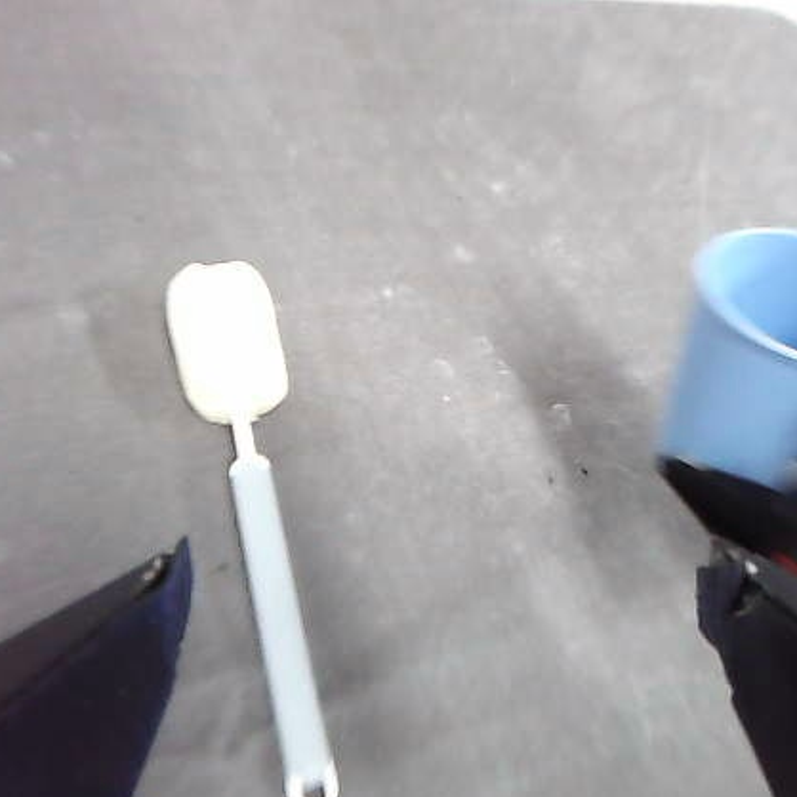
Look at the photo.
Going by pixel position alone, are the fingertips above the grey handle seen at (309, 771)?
Yes
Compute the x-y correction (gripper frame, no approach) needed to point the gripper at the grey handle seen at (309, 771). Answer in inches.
Left: 2.2 inches / down: 7.7 inches
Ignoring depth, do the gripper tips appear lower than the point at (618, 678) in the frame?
No
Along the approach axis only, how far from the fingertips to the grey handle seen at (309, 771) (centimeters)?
About 16.4 centimeters
